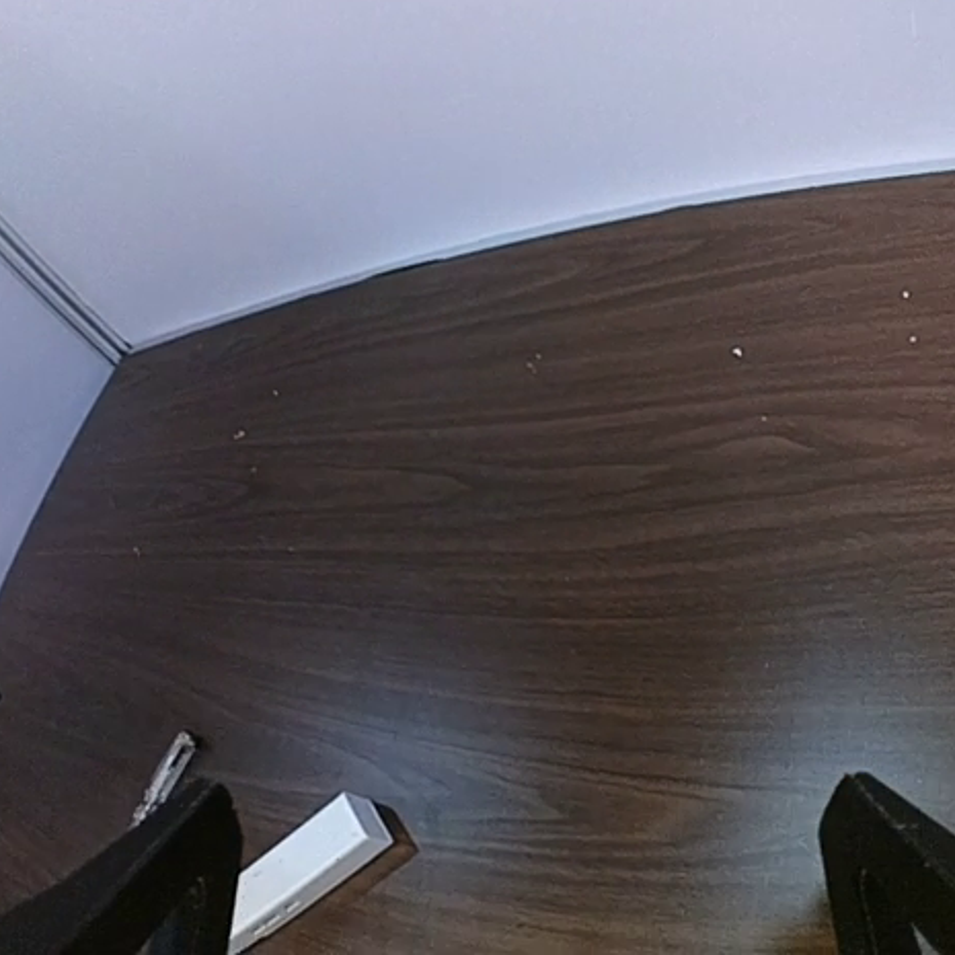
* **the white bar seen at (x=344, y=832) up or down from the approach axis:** down
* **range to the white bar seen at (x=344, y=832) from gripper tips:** 25cm
